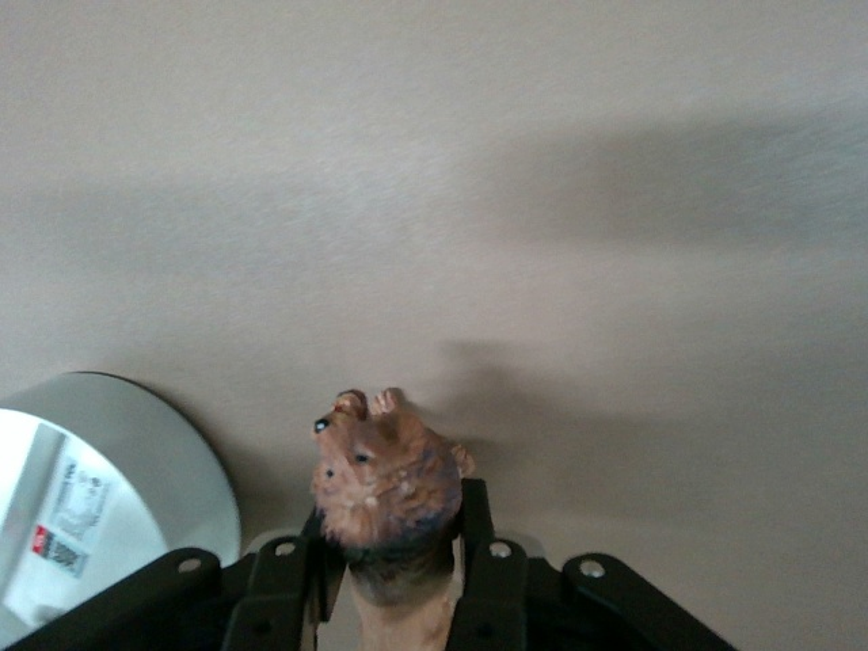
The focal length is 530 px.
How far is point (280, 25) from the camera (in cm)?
16.0
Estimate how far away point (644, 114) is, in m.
0.146
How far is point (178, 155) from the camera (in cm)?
17.9
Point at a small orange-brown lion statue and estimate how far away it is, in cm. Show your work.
Location: (384, 480)
Edges: (323, 519), (455, 519)
Apparent size = 455 − 323 = 132 px
True size ≈ 3.1 cm
Distance from the camera = focal length × true size / apparent size = 530 × 3.1 / 132 = 12.4 cm
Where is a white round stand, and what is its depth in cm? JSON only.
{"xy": [94, 501], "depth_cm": 18.8}
